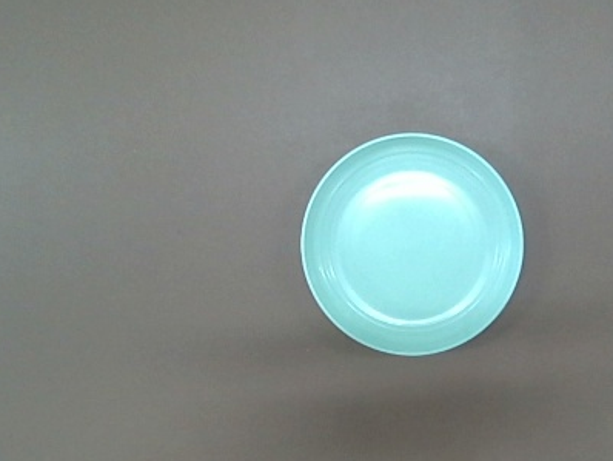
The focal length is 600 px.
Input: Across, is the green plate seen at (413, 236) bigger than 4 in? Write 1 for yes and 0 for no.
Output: 1
